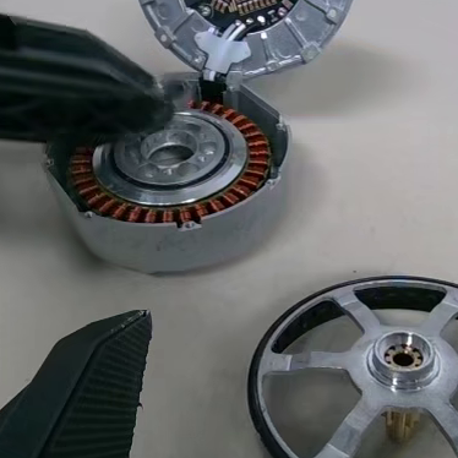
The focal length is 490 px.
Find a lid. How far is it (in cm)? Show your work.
Position in the image: (235, 28)
Edge pixels: (154, 30), (337, 30)
Size in the image = 337 - 154 = 183 px
Actual size ≈ 7.7 cm
Depth = focal length × actual size / size in the image = 490 × 7.7 / 183 = 20.6 cm
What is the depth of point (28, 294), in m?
0.177
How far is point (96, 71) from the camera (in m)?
0.157
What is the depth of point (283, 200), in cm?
18.8
